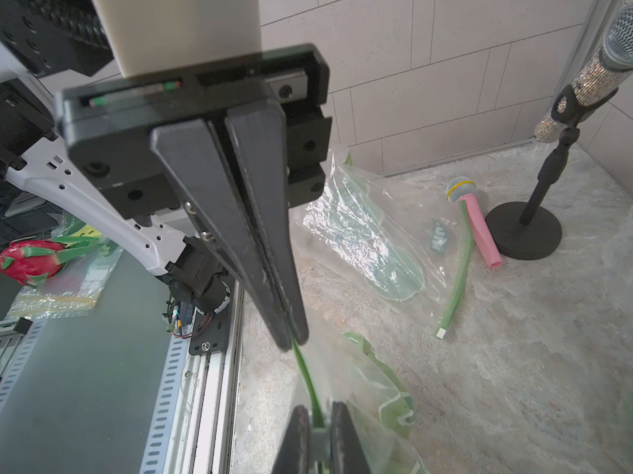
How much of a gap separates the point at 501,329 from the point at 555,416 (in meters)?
0.112

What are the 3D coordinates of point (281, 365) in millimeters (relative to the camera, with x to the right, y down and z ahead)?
(-58, 201, 455)

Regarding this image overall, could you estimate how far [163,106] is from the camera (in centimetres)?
10.2

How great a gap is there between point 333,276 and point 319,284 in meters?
0.031

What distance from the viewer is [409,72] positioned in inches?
23.34

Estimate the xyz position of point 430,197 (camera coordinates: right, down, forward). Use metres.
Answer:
(0.233, -0.073, 0.580)

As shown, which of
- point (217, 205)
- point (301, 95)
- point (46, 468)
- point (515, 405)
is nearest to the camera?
point (217, 205)

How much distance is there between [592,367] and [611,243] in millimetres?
211

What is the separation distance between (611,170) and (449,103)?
1.051ft

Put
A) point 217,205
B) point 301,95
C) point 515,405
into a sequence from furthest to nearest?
point 515,405 → point 301,95 → point 217,205

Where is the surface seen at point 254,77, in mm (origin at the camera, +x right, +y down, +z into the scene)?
(-25, -58, 115)

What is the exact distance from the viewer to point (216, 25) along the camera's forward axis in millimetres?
103

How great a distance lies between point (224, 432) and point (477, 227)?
0.525 metres

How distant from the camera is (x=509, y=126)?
0.677m

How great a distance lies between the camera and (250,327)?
20.12 inches

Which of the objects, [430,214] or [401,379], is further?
[430,214]

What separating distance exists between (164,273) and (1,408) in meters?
0.478

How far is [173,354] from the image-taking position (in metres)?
0.512

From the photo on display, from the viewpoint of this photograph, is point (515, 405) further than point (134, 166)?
Yes

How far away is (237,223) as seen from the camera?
10.8 cm

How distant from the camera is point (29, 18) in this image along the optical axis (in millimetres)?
153

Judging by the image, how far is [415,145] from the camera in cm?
70.5

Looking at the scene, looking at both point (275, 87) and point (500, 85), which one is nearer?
point (275, 87)
